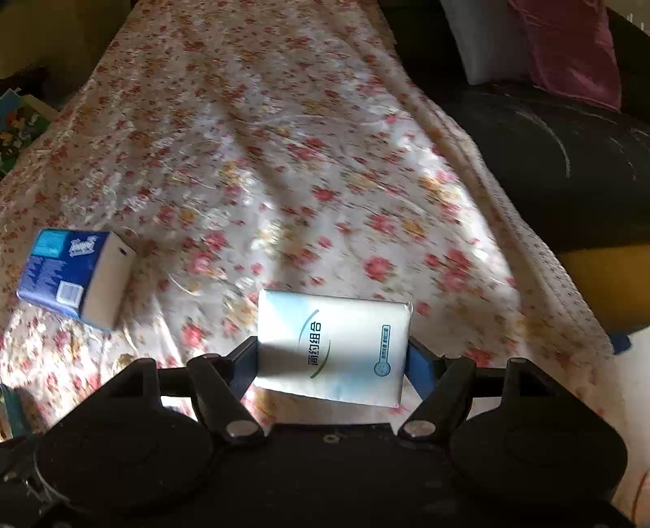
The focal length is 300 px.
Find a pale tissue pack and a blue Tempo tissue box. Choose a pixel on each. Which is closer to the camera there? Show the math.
Pale tissue pack: at (337, 349), depth ≈ 12.0 cm
Blue Tempo tissue box: at (75, 273), depth ≈ 21.4 cm
Comparison: 12.0 < 21.4
Closer: pale tissue pack
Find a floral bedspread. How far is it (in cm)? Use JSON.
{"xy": [256, 143], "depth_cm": 38.8}
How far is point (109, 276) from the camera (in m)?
0.240
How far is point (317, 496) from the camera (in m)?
0.039
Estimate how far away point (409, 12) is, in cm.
63.2
